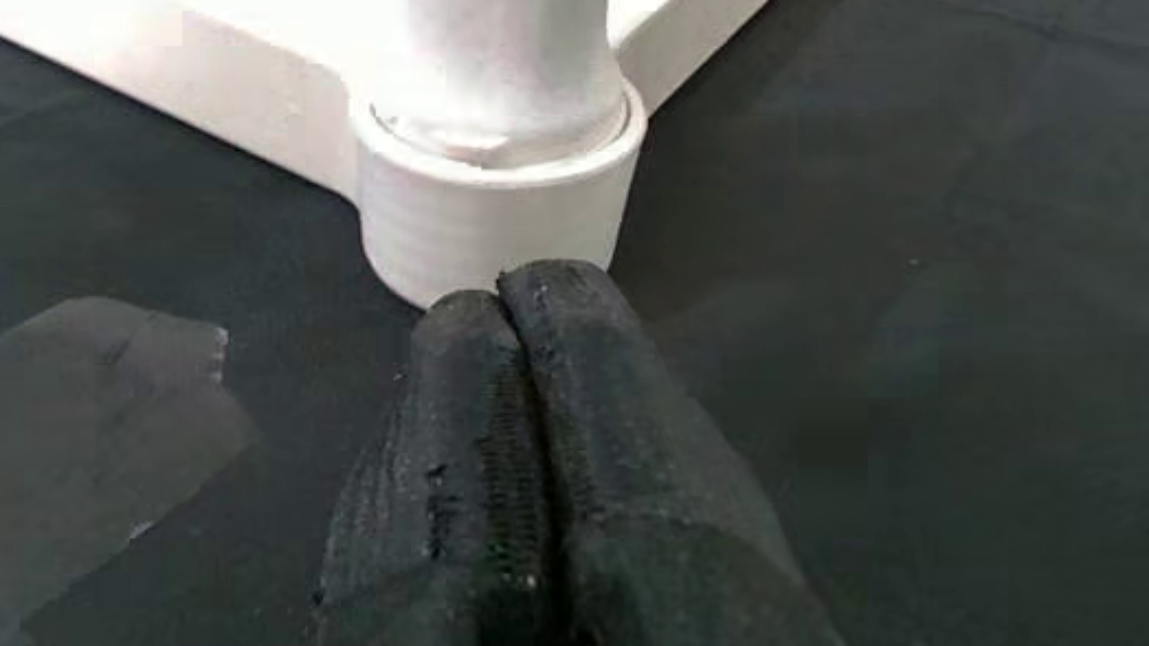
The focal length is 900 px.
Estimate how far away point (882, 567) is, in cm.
12.5
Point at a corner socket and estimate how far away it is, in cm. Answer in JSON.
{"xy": [495, 192], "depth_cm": 13.4}
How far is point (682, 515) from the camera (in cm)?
6.0
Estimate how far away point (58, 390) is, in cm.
14.7
